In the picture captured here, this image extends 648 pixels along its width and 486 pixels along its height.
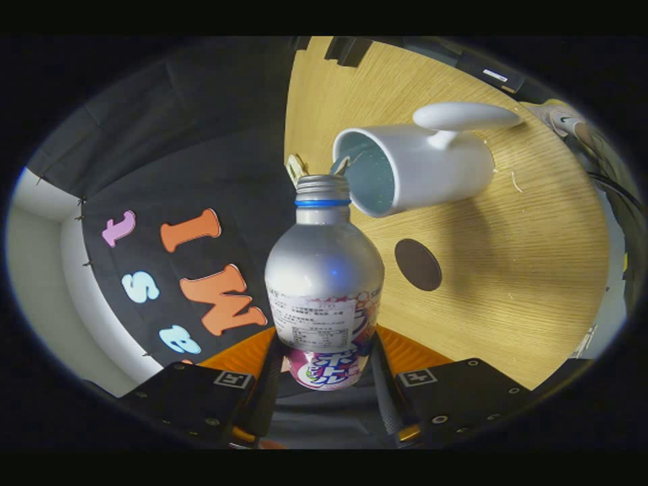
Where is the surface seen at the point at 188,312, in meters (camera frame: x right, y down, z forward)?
(-0.492, 0.287, 0.658)

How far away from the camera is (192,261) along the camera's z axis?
645 mm

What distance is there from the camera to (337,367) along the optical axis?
10.4 centimetres

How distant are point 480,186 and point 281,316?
0.147m

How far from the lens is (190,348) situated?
26.48 inches

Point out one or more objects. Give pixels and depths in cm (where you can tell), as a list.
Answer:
- light wooden table (528, 271)
- blue neck ring (322, 204)
- white ceramic cup (420, 169): 9.2 cm
- dark round coaster (417, 265)

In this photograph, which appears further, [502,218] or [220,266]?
[220,266]

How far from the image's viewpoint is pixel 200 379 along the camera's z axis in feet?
0.201

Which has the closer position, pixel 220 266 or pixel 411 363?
pixel 411 363

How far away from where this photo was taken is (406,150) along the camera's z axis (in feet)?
0.290

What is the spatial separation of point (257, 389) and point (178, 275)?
0.741 m

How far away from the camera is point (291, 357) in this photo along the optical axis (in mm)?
112

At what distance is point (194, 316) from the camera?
66.6cm

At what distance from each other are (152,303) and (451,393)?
913 millimetres

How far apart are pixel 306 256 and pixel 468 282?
15.9cm

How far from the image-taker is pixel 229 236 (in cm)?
67.0

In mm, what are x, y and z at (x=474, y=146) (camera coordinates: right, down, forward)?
(87, -65, 94)
